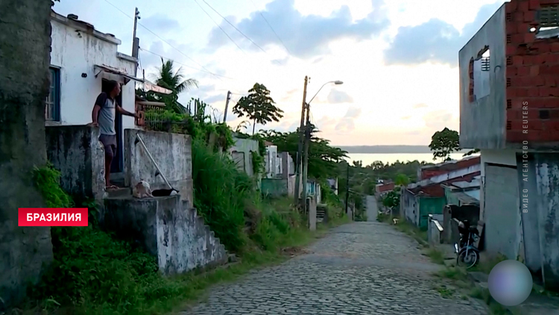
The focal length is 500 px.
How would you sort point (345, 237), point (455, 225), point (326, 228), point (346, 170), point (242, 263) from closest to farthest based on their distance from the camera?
point (242, 263) < point (455, 225) < point (345, 237) < point (326, 228) < point (346, 170)

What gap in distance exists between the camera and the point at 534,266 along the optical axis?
9414 mm

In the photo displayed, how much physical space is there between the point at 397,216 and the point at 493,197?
126ft

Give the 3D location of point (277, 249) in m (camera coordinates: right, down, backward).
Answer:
(-0.06, 2.86, -15.54)

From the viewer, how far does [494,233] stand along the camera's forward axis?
12.8 metres

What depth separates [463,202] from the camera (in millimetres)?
23969

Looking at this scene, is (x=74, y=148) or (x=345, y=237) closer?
(x=74, y=148)

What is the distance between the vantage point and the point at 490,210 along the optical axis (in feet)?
43.4

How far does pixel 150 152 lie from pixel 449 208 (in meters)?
13.6

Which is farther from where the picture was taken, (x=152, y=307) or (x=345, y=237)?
(x=345, y=237)

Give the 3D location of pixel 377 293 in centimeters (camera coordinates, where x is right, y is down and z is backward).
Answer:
(175, 242, -892)

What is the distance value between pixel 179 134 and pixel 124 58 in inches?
138

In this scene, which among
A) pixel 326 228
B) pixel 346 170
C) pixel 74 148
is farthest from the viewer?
pixel 346 170

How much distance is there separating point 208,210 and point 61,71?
4.71m

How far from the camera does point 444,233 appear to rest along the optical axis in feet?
66.2

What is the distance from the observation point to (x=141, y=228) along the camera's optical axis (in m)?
8.39

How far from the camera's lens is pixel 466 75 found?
13.6 meters

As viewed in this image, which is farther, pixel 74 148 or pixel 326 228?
pixel 326 228

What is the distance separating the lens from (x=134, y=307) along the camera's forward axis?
23.0 feet

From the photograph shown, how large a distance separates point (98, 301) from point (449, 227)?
15552 millimetres

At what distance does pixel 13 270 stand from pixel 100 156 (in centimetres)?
252

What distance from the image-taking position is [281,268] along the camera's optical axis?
12.1 m

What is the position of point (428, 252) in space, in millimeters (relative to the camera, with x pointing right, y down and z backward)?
(5093, 3255, -17156)
